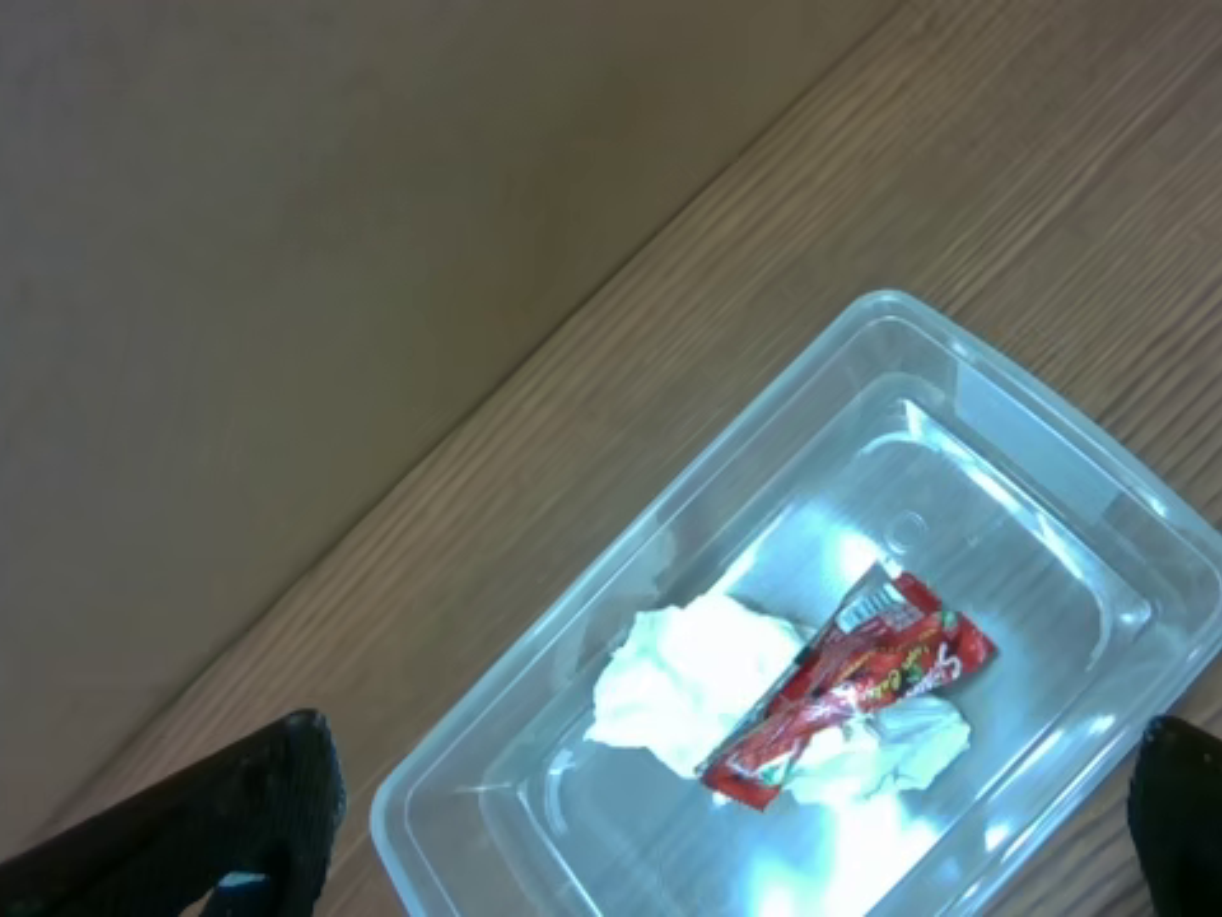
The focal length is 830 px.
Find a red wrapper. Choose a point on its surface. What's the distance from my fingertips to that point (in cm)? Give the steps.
Where the fingertips would meet: pixel (729, 758), depth ≈ 9.5 cm
Red wrapper: pixel (894, 648), depth ≈ 36.2 cm
Ahead = object depth - fingertip depth = 36.2 - 9.5 = 26.7 cm
Right of the fingertips ≈ 7.2 cm
Down from the fingertips ≈ 5.0 cm
Total distance = √(ahead² + right² + down²) = √(26.7² + 7.2² + 5.0²) = 28.1 cm
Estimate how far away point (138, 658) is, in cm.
45.8
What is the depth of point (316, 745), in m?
0.091
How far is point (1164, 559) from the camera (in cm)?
32.4
